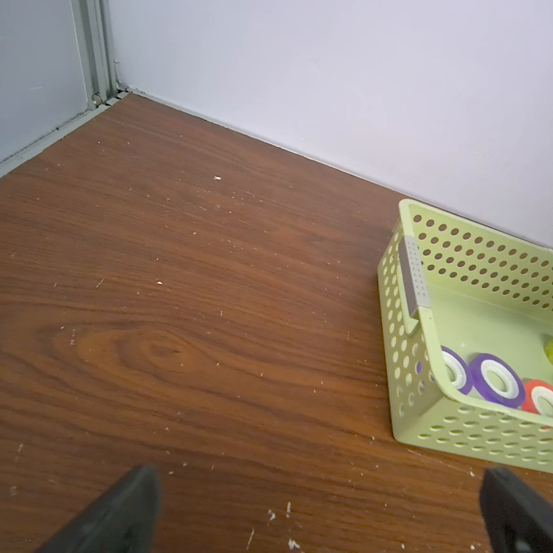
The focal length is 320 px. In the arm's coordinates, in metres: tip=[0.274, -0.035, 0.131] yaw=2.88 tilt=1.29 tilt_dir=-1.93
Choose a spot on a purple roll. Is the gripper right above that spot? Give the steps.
Purple roll: pixel (500, 389)
Going straight down, the gripper lands at: (249, 549)
Error right in the picture ≈ 0.219 m
Error up in the picture ≈ 0.124 m
Picture right, in the arm's axes = (cos(yaw), sin(yaw)) = (cos(2.88), sin(2.88)) = (-0.966, 0.259)
Picture up, in the arm's axes = (-sin(yaw), cos(yaw)) = (-0.259, -0.966)
Move = error right × picture right + error up × picture up = 0.219 × (-0.966, 0.259) + 0.124 × (-0.259, -0.966) = (-0.244, -0.063) m
Goal = tip + move = (0.274, -0.035) + (-0.244, -0.063) = (0.030, -0.098) m
Distance to move = √((-0.244)² + (-0.063)²) = 0.252 m
Lined up (within 0.02 m)? 0.252 ≥ 0.02, so no
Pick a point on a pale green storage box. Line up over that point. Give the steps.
Pale green storage box: pixel (509, 294)
Going straight down, the gripper lands at: (249, 549)
Error right in the picture ≈ 0.278 m
Error up in the picture ≈ 0.245 m
Picture right, in the arm's axes = (cos(yaw), sin(yaw)) = (cos(2.88), sin(2.88)) = (-0.966, 0.259)
Picture up, in the arm's axes = (-sin(yaw), cos(yaw)) = (-0.259, -0.966)
Move = error right × picture right + error up × picture up = 0.278 × (-0.966, 0.259) + 0.245 × (-0.259, -0.966) = (-0.332, -0.165) m
Goal = tip + move = (0.274, -0.035) + (-0.332, -0.165) = (-0.058, -0.200) m
Distance to move = √((-0.332)² + (-0.165)²) = 0.371 m
Already lined up (within 0.02 m)? 0.371 ≥ 0.02, so no
